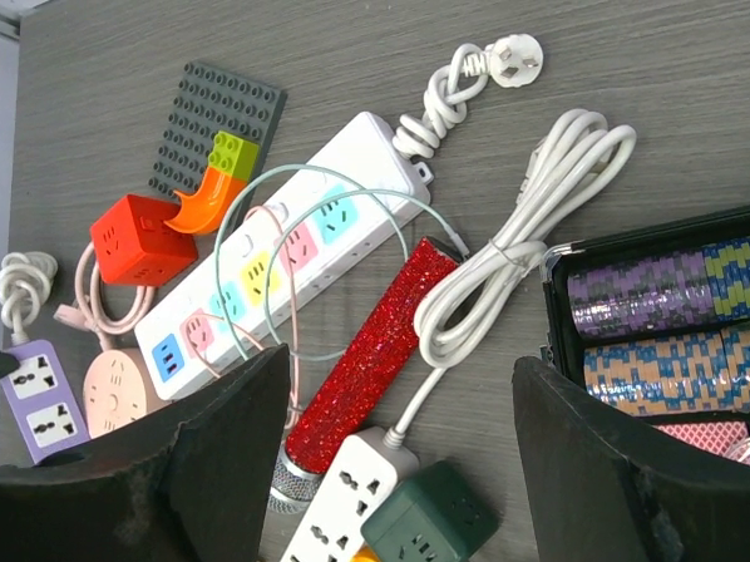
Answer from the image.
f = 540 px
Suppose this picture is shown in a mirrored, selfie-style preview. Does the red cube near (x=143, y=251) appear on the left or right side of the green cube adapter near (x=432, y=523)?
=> Right.
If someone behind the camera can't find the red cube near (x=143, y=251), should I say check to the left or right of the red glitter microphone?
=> Left.
